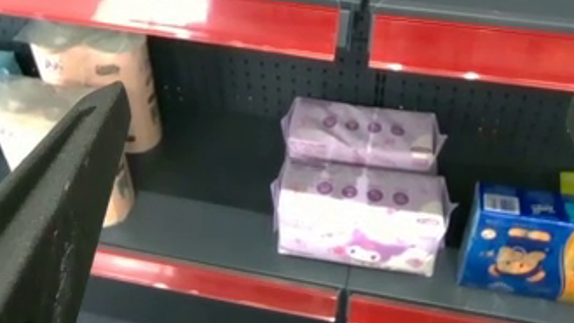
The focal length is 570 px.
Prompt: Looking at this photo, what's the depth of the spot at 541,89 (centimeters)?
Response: 74.6

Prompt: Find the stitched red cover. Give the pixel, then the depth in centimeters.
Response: no stitched red cover in view

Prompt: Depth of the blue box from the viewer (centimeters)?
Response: 59.8

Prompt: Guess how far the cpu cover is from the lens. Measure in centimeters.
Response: not found

